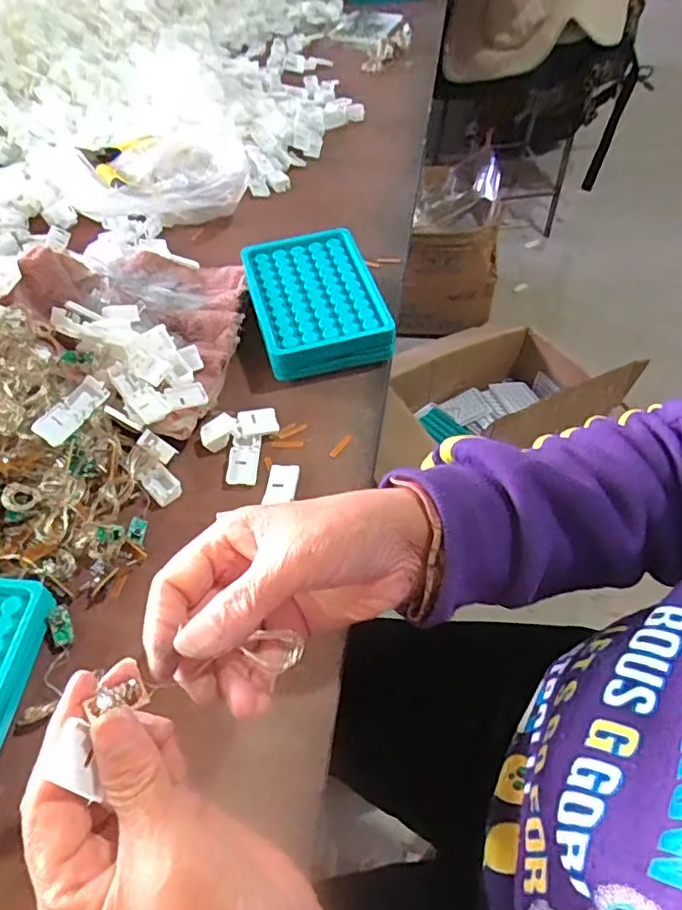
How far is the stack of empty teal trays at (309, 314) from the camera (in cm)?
48.0
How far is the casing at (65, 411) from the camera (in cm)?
37.9
